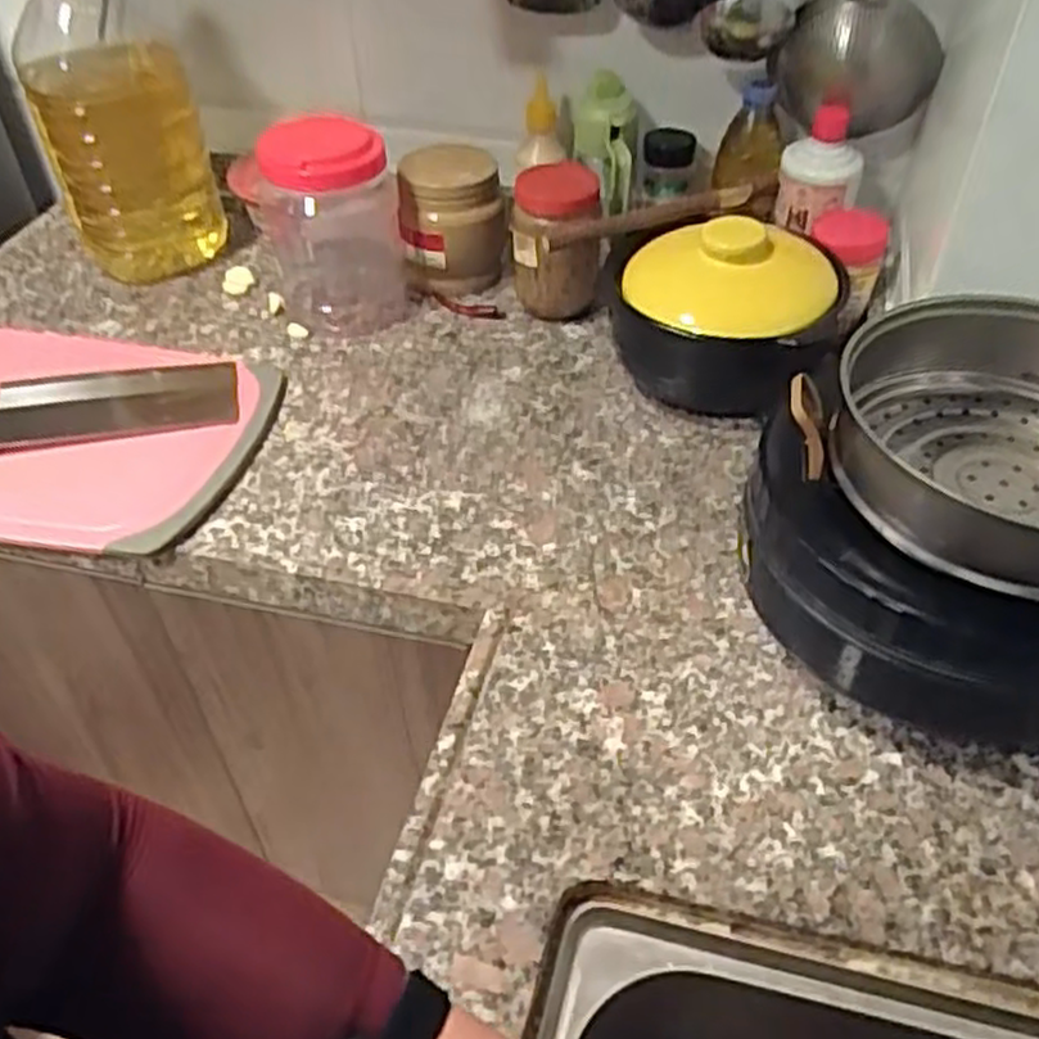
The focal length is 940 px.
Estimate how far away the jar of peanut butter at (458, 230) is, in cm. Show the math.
Edge pixels: (451, 143), (451, 298)
True size ≈ 16.4 cm
Size in the image = 298 - 143 = 155 px
Distance = focal length · true size / size in the image = 940 · 16.4 / 155 = 99.5 cm
